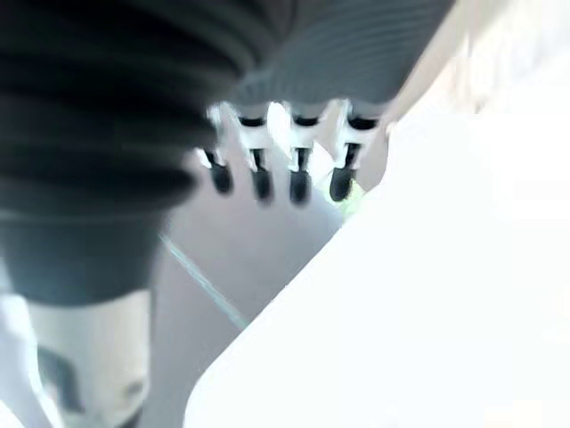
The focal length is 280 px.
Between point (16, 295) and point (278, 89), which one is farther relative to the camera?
point (278, 89)

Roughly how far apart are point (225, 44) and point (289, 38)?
20mm

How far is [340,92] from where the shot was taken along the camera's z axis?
99 millimetres

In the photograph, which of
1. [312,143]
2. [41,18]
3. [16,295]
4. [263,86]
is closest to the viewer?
[41,18]

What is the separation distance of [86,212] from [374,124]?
4.72 inches

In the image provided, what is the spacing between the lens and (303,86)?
0.095m

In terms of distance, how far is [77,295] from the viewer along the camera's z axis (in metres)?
0.069

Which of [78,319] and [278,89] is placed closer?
[78,319]

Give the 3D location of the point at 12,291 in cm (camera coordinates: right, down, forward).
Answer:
(-6.0, 1.5, 6.5)

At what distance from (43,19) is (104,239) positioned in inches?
1.65

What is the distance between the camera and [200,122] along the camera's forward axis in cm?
6.5

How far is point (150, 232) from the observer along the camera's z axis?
7.2 centimetres

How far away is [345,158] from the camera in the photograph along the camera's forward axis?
0.154 meters

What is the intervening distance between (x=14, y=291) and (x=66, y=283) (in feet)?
0.037

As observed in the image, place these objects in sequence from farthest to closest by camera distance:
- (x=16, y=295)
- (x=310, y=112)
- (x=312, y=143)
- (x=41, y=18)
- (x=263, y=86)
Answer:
(x=312, y=143) > (x=310, y=112) > (x=263, y=86) > (x=16, y=295) > (x=41, y=18)

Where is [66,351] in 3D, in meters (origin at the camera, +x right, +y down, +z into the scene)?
(-0.054, 0.033, 0.074)

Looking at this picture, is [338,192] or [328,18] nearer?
[328,18]

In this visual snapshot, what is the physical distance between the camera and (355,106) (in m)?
0.113

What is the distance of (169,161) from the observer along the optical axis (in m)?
0.065

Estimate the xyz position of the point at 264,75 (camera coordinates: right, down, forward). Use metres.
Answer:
(-0.002, -0.047, 0.086)

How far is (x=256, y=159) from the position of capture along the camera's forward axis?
169 millimetres

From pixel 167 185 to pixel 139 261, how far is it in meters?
0.022

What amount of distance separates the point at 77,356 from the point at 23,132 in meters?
0.058
